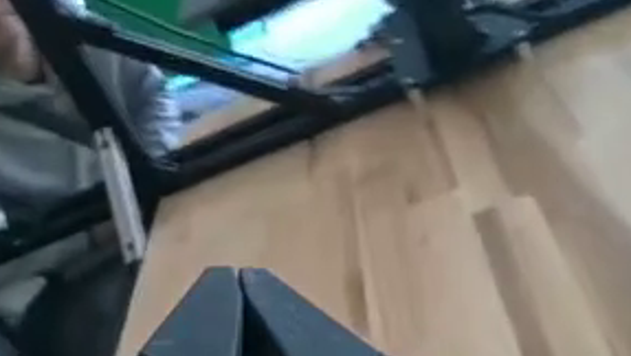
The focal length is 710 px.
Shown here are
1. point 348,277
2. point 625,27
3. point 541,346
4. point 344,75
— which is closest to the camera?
point 541,346

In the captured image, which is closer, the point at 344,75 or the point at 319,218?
the point at 319,218

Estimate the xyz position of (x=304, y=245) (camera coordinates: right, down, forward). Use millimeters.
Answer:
(-12, 59, 636)

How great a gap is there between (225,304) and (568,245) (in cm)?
45.7

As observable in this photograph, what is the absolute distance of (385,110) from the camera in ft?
2.520

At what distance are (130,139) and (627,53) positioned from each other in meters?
0.493

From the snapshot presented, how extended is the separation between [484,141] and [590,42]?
15.2cm

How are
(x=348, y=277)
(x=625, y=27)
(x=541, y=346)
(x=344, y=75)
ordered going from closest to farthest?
1. (x=541, y=346)
2. (x=348, y=277)
3. (x=625, y=27)
4. (x=344, y=75)

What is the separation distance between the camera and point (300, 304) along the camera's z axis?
0.092 meters

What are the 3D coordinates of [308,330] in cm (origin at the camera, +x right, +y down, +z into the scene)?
(-0.1, 1.7, 8.3)

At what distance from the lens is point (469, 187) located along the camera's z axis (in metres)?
0.606

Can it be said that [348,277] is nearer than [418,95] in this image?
Yes

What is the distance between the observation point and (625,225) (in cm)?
50.4

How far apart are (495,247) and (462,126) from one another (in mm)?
176

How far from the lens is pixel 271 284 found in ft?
0.322

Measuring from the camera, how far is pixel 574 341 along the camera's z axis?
446 mm

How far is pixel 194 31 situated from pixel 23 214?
1.447 feet

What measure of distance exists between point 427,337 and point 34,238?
589 mm

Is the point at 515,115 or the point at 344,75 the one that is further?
the point at 344,75

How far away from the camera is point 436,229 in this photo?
0.578 metres

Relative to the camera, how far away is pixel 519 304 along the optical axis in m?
0.485

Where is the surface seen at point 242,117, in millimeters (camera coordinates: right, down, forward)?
(-90, -74, 869)

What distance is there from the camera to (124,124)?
78.4 centimetres
